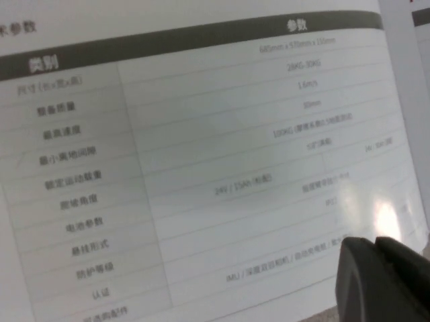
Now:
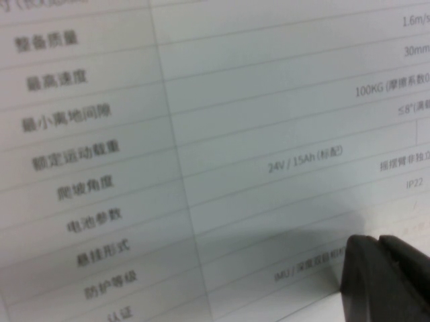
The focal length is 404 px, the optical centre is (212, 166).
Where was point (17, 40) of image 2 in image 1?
[38, 109]
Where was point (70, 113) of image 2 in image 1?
[69, 153]
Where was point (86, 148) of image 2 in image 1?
[79, 175]
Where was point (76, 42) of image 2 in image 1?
[74, 109]
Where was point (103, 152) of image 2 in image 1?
[91, 178]
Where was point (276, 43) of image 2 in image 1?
[202, 106]
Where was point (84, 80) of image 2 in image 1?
[79, 132]
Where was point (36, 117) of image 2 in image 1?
[48, 156]
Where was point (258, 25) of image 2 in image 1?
[190, 96]
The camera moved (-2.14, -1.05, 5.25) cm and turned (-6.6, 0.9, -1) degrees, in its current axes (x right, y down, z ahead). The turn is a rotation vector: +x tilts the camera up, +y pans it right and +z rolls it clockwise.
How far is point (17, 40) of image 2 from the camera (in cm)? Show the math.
In image 1: (38, 109)
Lens distortion: small
Without the rotation = (38, 109) rotated by (6.6, -0.9, 1) degrees = (28, 57)
Parallax in y = 57 - 40 = 17 px
Pixels from centre = 57 - 166 = -109 px
Depth = (focal length * move down - pixels from centre * move ahead) / parallax = (404 * (-1.05) - (-109) * 5.25) / 17 = (-424.2 - (-572.25)) / 17 = 148.05 / 17 = 8.7 cm
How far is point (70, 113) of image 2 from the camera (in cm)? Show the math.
In image 1: (69, 153)
Lens distortion: small
Without the rotation = (69, 153) rotated by (6.6, -0.9, 1) degrees = (61, 103)
Parallax in y = 103 - 113 = -10 px
Pixels from centre = 103 - 166 = -63 px
Depth = (focal length * move down - pixels from centre * move ahead) / parallax = (404 * (-1.05) - (-63) * 5.25) / (-10) = (-424.2 - (-330.75)) / (-10) = -93.45 / (-10) = 9.3 cm
